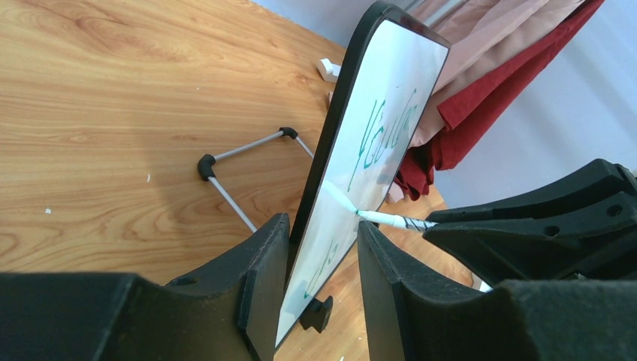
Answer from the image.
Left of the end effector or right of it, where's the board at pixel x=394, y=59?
Right
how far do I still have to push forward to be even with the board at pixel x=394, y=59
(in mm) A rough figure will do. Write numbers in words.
Fifty-nine millimetres
